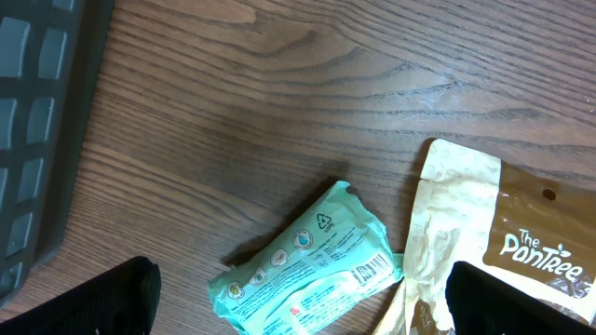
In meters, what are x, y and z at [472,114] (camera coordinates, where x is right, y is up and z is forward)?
(0.109, 0.034, 0.189)

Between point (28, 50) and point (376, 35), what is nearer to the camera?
point (28, 50)

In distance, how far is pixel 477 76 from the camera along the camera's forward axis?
0.605 ft

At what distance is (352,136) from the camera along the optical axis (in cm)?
19.9

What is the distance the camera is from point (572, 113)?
18.3 cm

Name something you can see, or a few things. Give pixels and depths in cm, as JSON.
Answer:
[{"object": "teal crinkled snack packet", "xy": [307, 270], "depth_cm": 19.3}, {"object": "tan paper pouch", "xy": [484, 233], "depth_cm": 17.1}]

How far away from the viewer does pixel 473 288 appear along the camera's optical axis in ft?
0.271

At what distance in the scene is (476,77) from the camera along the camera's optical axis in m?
0.185

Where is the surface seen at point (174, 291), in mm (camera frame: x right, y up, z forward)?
(-99, -98, 238)

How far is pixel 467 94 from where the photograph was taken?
18.7 centimetres

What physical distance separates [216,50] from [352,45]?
0.288ft

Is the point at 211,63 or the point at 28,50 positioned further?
the point at 211,63

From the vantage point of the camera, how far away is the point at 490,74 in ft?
0.602

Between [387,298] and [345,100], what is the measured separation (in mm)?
145

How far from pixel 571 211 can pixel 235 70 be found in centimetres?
22.4

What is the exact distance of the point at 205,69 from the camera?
0.200 m

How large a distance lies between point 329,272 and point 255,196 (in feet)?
0.235
